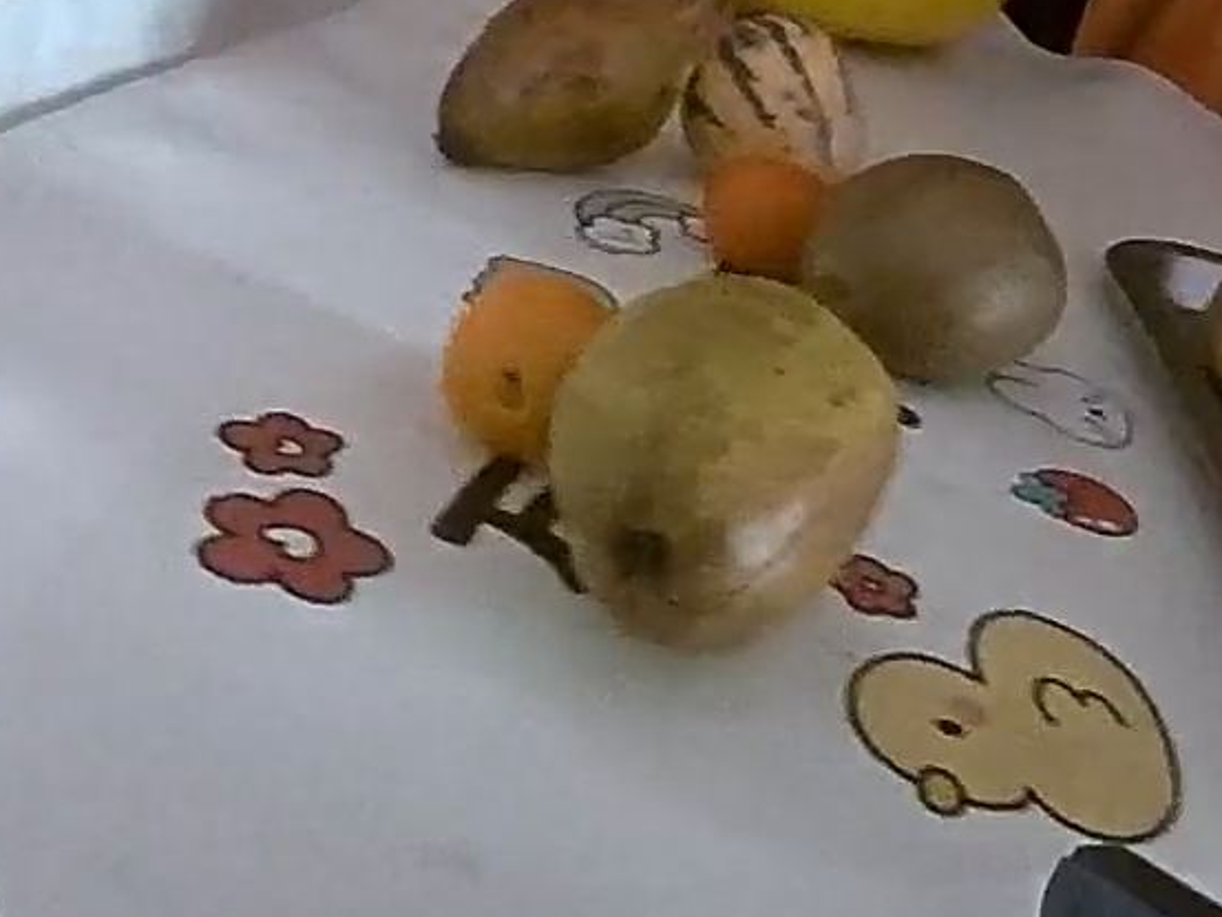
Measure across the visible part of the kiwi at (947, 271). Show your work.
True size ≈ 5.9 cm
Opposite edges: (849, 175), (1031, 352)
Size in pixels = √((1031 - 849)² + (352 - 175)²) = 254 px
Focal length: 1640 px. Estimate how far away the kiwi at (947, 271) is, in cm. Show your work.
Distance from the camera = focal length · true size / size in pixels = 1640 · 5.9 / 254 = 38.1 cm
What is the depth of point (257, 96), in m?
0.433
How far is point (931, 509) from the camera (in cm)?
32.4
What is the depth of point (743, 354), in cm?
24.3
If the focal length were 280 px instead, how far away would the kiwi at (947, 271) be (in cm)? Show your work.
Distance from the camera = focal length · true size / size in pixels = 280 · 5.9 / 254 = 6.5 cm
